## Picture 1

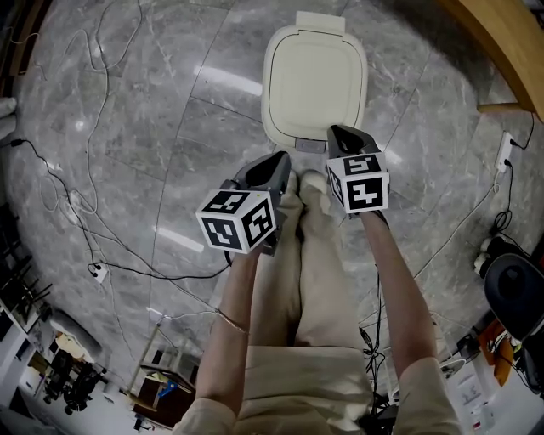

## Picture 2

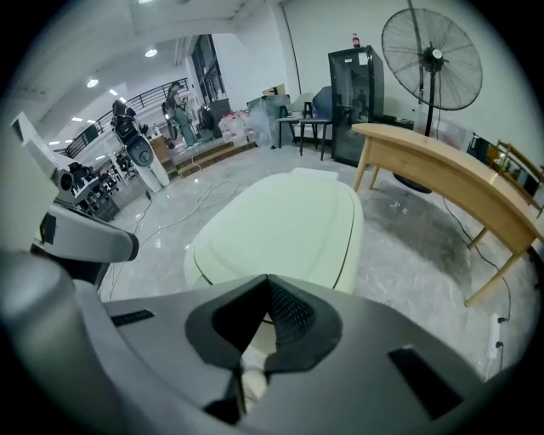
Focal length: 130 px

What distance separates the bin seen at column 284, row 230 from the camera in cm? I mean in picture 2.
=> 14.0
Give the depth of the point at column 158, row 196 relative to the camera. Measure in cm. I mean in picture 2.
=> 144.4
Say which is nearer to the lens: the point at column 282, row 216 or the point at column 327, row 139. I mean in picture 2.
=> point at column 282, row 216
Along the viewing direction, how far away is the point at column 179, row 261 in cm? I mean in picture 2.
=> 61.9
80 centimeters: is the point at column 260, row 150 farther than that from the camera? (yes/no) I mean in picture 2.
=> Yes
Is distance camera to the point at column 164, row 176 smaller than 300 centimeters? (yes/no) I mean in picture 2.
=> Yes
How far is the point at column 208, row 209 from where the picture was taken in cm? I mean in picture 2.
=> 94.6
